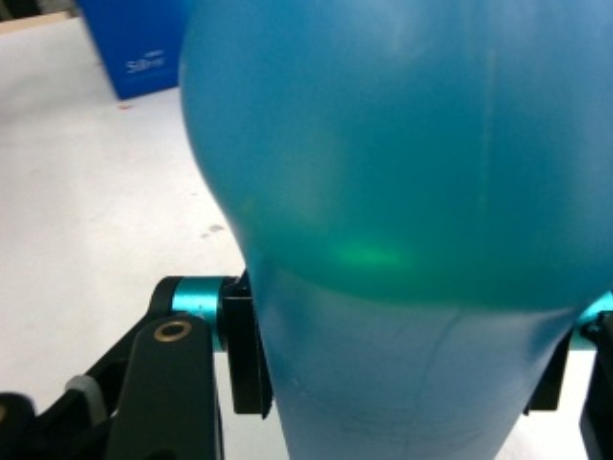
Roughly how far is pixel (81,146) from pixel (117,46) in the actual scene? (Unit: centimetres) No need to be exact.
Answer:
9 centimeters
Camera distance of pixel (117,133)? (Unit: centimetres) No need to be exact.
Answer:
38 centimeters
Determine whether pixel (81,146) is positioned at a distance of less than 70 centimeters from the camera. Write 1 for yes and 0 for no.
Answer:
1
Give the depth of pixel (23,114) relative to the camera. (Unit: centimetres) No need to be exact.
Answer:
40 centimeters
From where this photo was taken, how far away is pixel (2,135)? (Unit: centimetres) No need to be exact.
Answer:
38 centimeters
